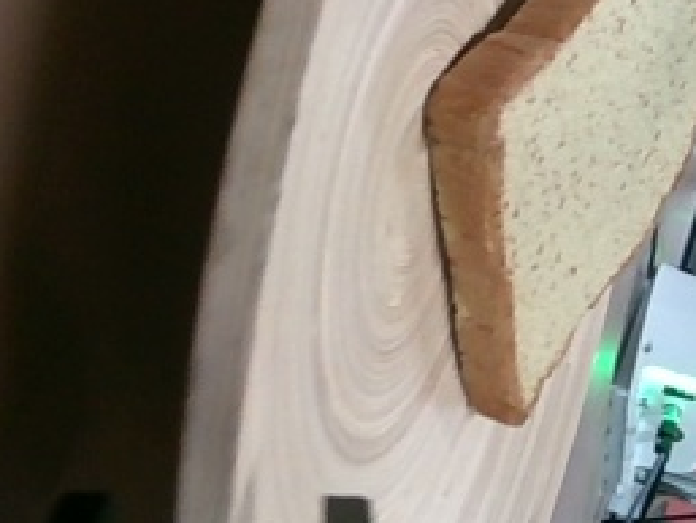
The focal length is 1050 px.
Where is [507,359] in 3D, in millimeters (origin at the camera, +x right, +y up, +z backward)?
(43, -26, -296)

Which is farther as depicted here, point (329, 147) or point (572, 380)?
point (572, 380)

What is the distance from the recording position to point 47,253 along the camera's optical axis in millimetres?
146

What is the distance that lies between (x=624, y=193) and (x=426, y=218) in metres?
0.099

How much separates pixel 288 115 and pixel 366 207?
0.112m

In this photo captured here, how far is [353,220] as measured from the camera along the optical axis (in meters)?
0.217

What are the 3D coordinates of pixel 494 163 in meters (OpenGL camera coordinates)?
(0.034, 0.023, -0.250)

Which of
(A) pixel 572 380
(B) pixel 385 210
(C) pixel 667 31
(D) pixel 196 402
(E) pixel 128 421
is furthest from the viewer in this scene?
(A) pixel 572 380

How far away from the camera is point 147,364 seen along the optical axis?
177 mm

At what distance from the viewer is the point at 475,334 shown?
29.3cm

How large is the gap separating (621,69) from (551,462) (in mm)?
171

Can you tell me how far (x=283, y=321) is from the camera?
17.8cm

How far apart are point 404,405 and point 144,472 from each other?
10.5 cm

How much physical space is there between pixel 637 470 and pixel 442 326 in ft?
2.487

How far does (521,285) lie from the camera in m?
0.282

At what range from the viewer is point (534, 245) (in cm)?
28.5

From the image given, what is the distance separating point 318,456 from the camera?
8.63 inches

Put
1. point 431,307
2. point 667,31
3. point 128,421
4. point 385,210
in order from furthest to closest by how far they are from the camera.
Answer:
point 667,31, point 431,307, point 385,210, point 128,421

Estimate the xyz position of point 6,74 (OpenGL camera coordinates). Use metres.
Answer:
(-0.044, 0.024, -0.130)

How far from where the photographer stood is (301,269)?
18.6 cm

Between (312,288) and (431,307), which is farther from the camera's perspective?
(431,307)

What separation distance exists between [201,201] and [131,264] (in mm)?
21

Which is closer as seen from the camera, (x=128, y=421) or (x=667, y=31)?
(x=128, y=421)
